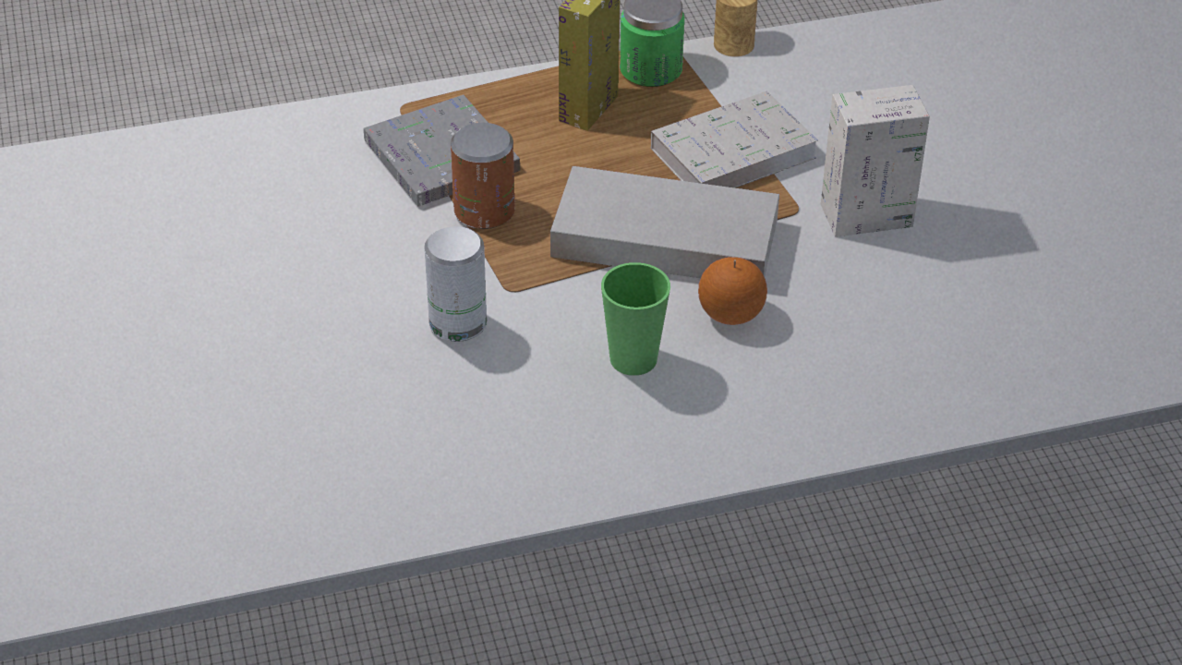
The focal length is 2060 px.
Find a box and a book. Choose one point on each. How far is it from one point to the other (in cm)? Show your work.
Box: at (660, 223), depth ≈ 242.1 cm
Book: at (734, 143), depth ≈ 255.2 cm
Offset across the image ≈ 14.3 cm
Depth offset = 255.2 - 242.1 = 13.1 cm
Total distance = √(offset across the image² + depth offset²) = √(14.3² + 13.1²) = 19.4 cm
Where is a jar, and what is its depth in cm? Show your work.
Position in the image: (652, 42)
Opposite edges: (621, 42), (683, 43)
Size in pixels = √((683 - 621)² + (43 - 42)²) = 62 px
True size ≈ 7.9 cm
Distance = focal length · true size / size in pixels = 2060 · 7.9 / 62 = 262.5 cm
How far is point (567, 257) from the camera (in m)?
2.431
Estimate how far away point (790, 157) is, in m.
2.554
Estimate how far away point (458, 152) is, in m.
2.407
